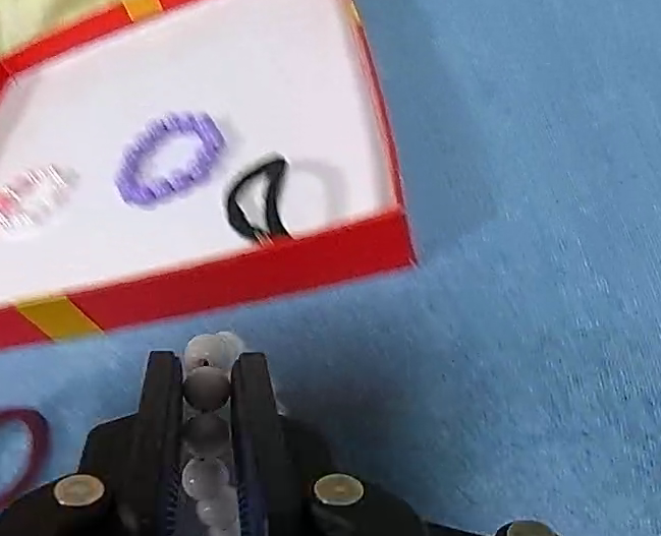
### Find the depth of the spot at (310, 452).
8.9 centimetres.

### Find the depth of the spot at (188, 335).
22.6 centimetres.

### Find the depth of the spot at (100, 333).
23.8 centimetres.

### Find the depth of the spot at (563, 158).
23.6 centimetres.

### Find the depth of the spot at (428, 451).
17.8 centimetres.

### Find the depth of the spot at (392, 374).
19.8 centimetres.

